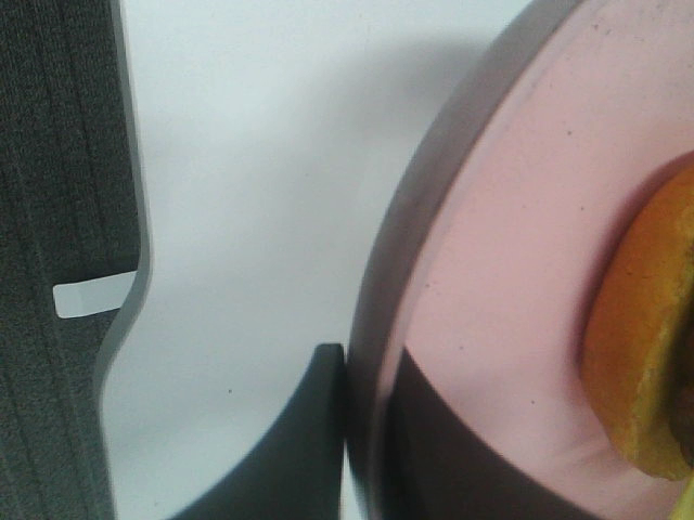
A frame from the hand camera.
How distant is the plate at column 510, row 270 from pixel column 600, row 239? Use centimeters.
3.0 cm.
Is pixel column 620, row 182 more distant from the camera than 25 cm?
Nope.
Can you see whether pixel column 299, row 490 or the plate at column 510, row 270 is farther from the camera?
The plate at column 510, row 270.
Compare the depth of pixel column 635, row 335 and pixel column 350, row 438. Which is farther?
Pixel column 635, row 335.
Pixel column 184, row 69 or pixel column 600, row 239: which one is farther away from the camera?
Pixel column 184, row 69.
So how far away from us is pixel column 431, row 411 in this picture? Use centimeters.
8.8 cm.
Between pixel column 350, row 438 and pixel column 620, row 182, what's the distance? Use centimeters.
8.9 cm.
